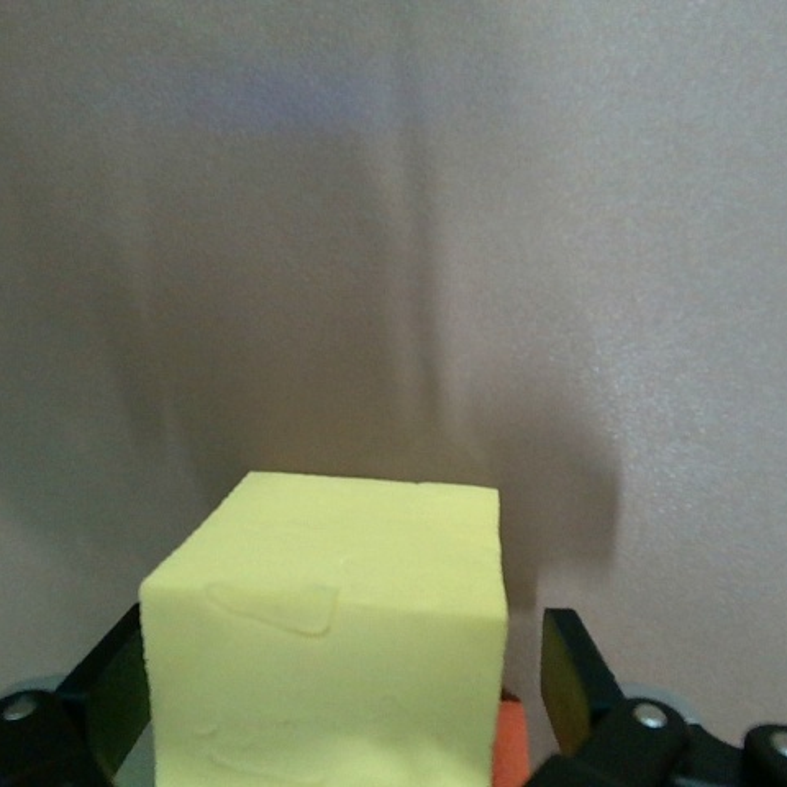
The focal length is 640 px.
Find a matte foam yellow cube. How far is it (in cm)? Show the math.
Position in the image: (323, 623)
Edge pixels: (143, 629), (505, 629)
Size in the image = 505 - 143 = 362 px
Real size ~ 6.1 cm
Distance from the camera = focal length * real size / size in the image = 640 * 6.1 / 362 = 10.8 cm
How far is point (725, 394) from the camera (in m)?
0.145
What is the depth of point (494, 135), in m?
0.137
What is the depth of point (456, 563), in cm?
11.7
